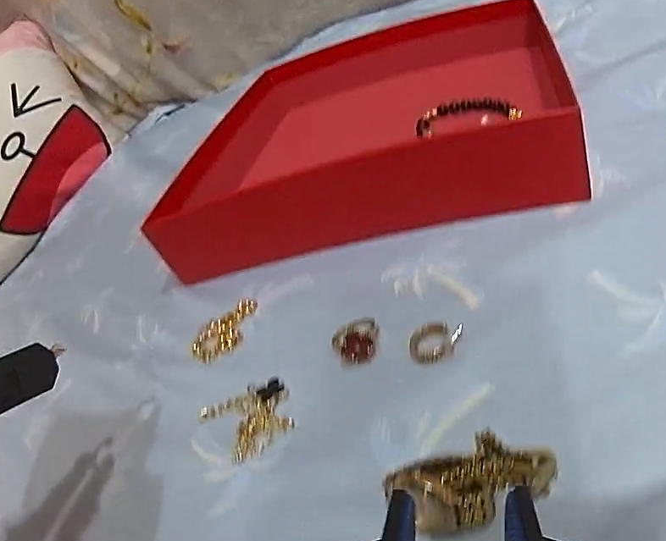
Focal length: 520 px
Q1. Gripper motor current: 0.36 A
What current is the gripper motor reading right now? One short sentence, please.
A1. The gripper motor current reads 0.36 A.

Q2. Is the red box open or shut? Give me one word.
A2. Open

Q3. Between point (137, 330) and point (231, 488), which is further from where the shot was taken? Answer in a sentence.
A3. Measured from the camera, the farther of point (231, 488) and point (137, 330) is point (137, 330).

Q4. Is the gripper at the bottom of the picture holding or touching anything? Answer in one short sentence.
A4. Its jaws are right at a gold-coloured piece of jewellery, but I can't tell whether they are touching it.

Q5. Tell me how far into the scene point (81, 361) sits, measured from the camera. Report lengths in centimeters. Answer in a sentence.
A5. The picture puts point (81, 361) at a depth of 31.8 cm.

Q6. Estimate depth: point (427, 74). Report lengths in centimeters. Answer in a sentence.
A6. The distance from the camera to point (427, 74) is 41.9 cm.

Q7. How far into the scene is the spot near (466, 474), counting from the camera? Report lengths in centimeters. Answer in a sentence.
A7. Measured from the camera, the spot near (466, 474) is 14.8 cm away.

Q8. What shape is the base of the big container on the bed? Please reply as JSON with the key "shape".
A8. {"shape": "rectangular"}

